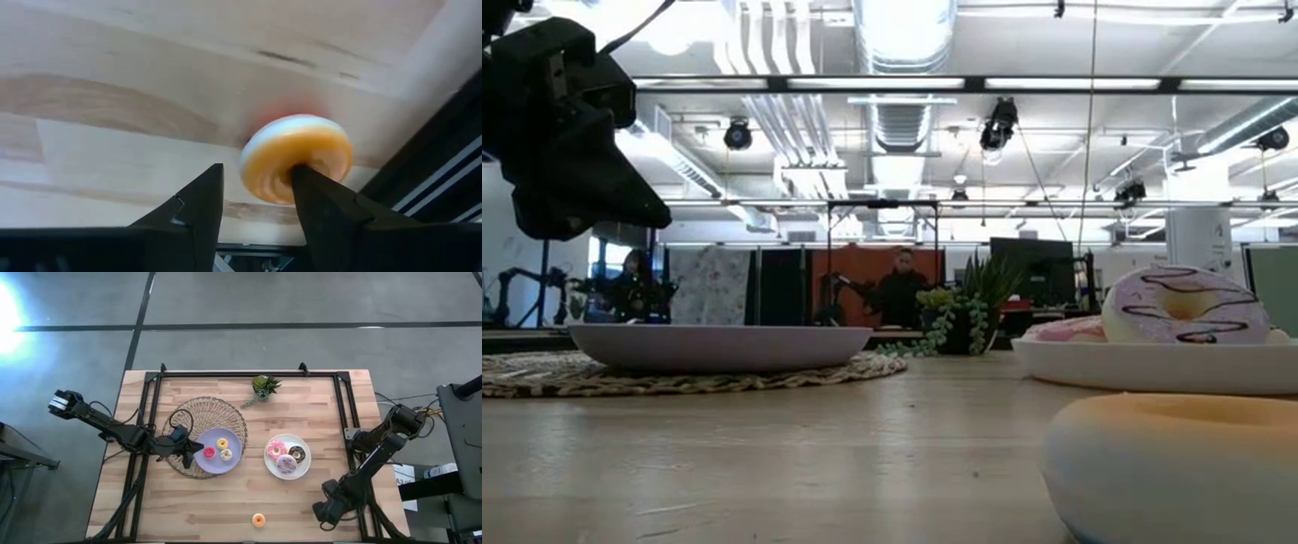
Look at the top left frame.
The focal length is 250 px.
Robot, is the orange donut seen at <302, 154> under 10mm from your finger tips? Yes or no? no
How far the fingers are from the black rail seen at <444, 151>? The fingertips are 0.099m from the black rail seen at <444, 151>.
